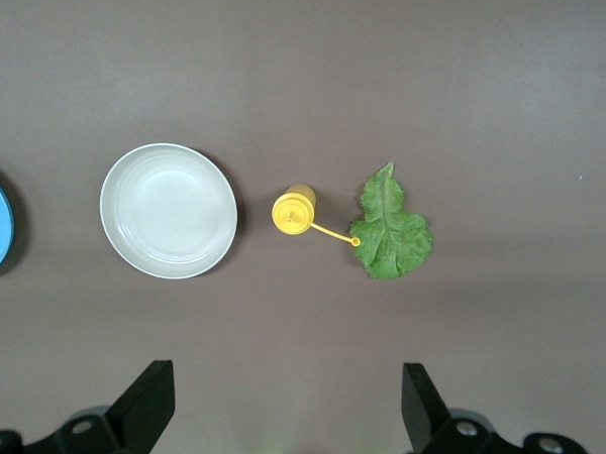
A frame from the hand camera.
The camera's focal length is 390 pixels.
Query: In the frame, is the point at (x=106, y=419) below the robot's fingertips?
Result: Yes
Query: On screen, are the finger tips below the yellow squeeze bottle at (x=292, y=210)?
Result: Yes
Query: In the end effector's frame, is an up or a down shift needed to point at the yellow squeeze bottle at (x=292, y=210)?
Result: Up
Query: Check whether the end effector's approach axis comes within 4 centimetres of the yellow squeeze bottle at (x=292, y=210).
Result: No
